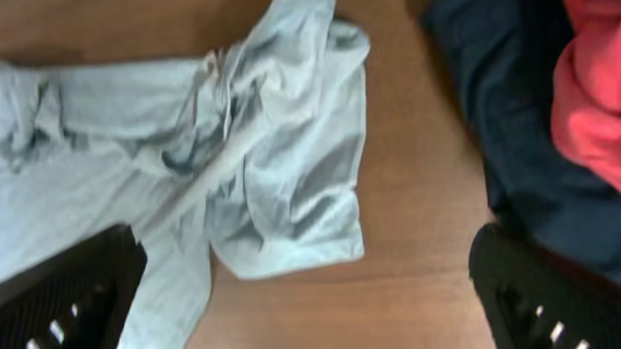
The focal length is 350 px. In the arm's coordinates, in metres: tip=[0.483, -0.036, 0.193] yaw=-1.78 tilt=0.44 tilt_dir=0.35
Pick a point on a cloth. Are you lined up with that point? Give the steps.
Cloth: pixel (605, 104)
Where the gripper would land: (365, 180)
Gap right in the picture ≈ 0.123 m
Gap up in the picture ≈ 0.055 m
Picture right, in the arm's axes = (cos(yaw), sin(yaw)) = (cos(-1.78), sin(-1.78)) = (-0.208, -0.978)
Picture up, in the arm's axes = (-sin(yaw), cos(yaw)) = (0.978, -0.208)
Move = gap right × picture right + gap up × picture up = 0.123 × (-0.208, -0.978) + 0.055 × (0.978, -0.208) = (0.028, -0.132) m
New position = tip + move = (0.483, -0.036) + (0.028, -0.132) = (0.511, -0.168) m
Distance to move = √(0.028² + (-0.132)²) = 0.135 m
Lined up (within 0.02 m)? 0.135 ≥ 0.02, so no
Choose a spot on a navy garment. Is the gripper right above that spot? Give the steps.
Navy garment: pixel (496, 22)
Where the gripper would land: (365, 180)
Gap right in the picture ≈ 0.082 m
Gap up in the picture ≈ 0.107 m
Picture right, in the arm's axes = (cos(yaw), sin(yaw)) = (cos(-1.78), sin(-1.78)) = (-0.208, -0.978)
Picture up, in the arm's axes = (-sin(yaw), cos(yaw)) = (0.978, -0.208)
Move = gap right × picture right + gap up × picture up = 0.082 × (-0.208, -0.978) + 0.107 × (0.978, -0.208) = (0.088, -0.102) m
New position = tip + move = (0.483, -0.036) + (0.088, -0.102) = (0.571, -0.138) m
Distance to move = √(0.088² + (-0.102)²) = 0.135 m
Lined up (within 0.02 m)? 0.135 ≥ 0.02, so no
